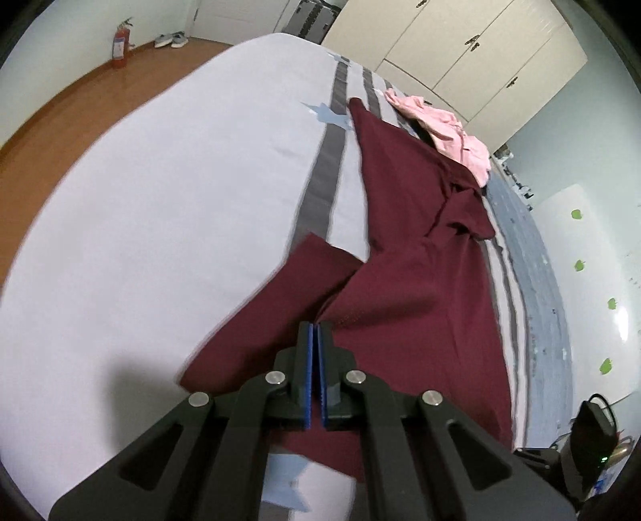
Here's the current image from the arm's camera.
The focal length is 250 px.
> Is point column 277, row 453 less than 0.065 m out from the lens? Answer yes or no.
No.
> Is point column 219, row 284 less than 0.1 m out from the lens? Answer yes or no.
No.
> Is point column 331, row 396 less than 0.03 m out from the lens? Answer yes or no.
No.
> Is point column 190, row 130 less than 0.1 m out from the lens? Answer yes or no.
No.
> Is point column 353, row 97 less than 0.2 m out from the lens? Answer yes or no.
No.
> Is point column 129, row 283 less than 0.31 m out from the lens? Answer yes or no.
Yes.
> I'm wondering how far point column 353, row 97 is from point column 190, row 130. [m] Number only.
0.408
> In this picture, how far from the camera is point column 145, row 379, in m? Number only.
0.139
